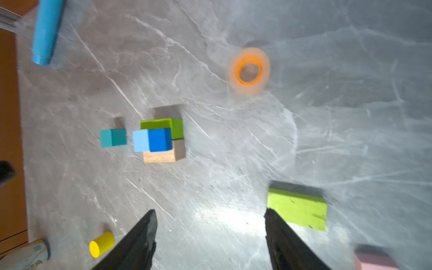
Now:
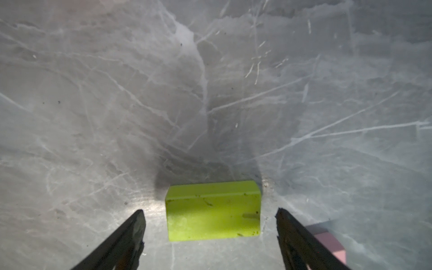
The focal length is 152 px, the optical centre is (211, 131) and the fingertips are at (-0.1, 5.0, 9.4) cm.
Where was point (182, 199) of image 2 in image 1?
[277, 195]
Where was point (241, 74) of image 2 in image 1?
[318, 134]
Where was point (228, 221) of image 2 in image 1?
[303, 215]
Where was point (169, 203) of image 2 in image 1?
[270, 194]
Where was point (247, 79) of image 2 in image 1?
[322, 137]
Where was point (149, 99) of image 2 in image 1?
[264, 141]
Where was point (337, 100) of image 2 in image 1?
[393, 158]
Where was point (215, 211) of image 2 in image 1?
[296, 207]
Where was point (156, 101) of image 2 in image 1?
[268, 142]
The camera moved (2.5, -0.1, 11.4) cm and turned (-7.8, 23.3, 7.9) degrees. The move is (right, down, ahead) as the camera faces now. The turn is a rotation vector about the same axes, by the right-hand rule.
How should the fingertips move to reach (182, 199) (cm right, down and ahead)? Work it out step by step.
Match in image 1: (277, 195)
Lens distortion: small, but non-square pixels can throw off triangulation
Depth ≈ 9.3 cm
Right of the camera ≈ -1.8 cm
Down from the camera ≈ 4.0 cm
Offset = (right, down, depth) − fingertips = (-1.8, 4.0, 9.3) − (-0.1, 5.0, 9.4) = (-1.7, -1.0, -0.1) cm
Between the fingers? yes
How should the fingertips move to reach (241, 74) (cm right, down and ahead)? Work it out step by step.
Match in image 1: (318, 134)
Lens distortion: small, but non-square pixels can throw off triangulation
Depth ≈ 9.7 cm
Right of the camera ≈ 1.9 cm
Down from the camera ≈ -3.4 cm
Offset = (right, down, depth) − fingertips = (1.9, -3.4, 9.7) − (-0.1, 5.0, 9.4) = (2.0, -8.4, 0.3) cm
Between the fingers? no
